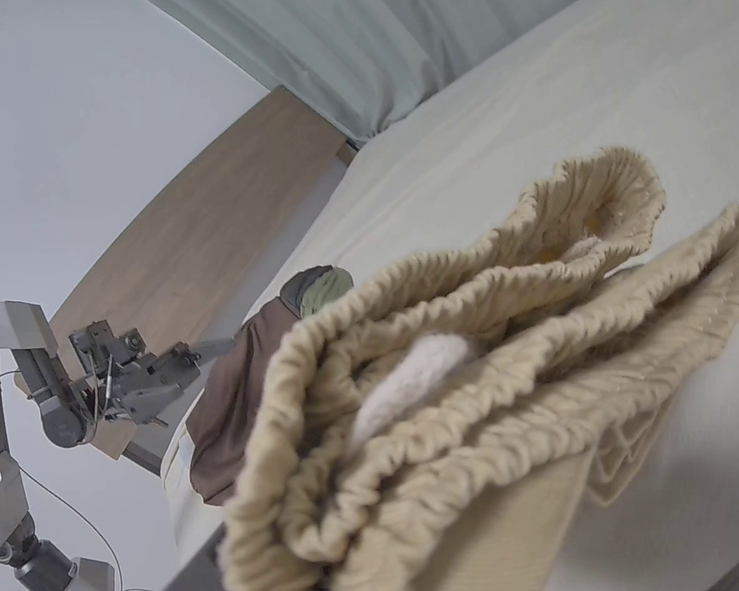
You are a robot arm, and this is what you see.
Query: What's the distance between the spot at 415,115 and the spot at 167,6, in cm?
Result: 122.0 cm
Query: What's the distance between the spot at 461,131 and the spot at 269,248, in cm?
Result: 74.9 cm
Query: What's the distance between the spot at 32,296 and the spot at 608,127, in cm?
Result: 133.0 cm
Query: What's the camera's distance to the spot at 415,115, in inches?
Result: 41.5 in
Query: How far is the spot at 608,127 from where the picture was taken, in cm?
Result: 30.2 cm
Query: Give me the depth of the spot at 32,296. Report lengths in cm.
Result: 66.2 cm
